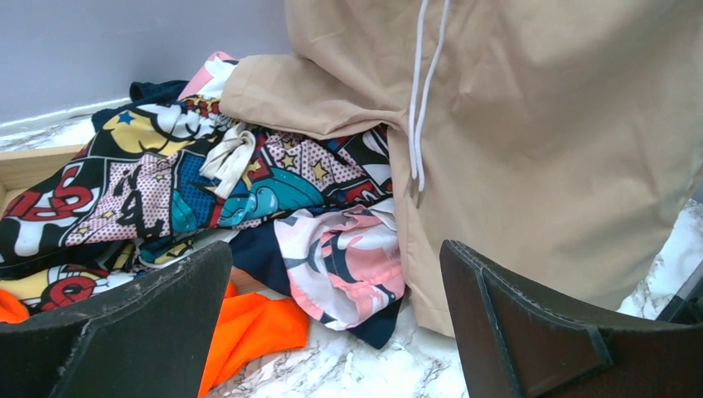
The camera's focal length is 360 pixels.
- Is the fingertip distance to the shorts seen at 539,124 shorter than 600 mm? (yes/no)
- yes
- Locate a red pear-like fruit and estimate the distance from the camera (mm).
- I don't see the red pear-like fruit anywhere in the frame.
